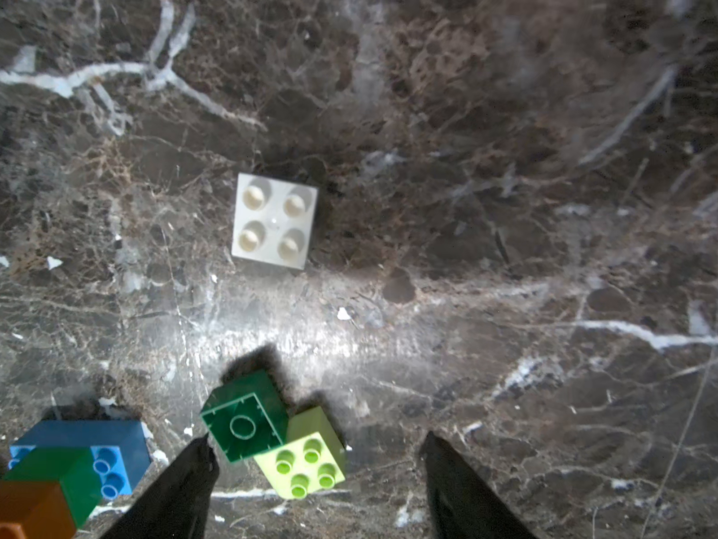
Question: sideways + vertical offset from gripper axis to the white brick at column 274, row 220
Roughly is fine. Don't use digits.
Answer: Seventeen millimetres left, fifty-two millimetres up

Question: Does the dark green brick at column 245, row 422 appear on the right-hand side relative to the gripper?
Answer: No

Question: After going 20 millimetres forward, am I still short of the dark green brick at column 245, row 422?
Answer: Yes

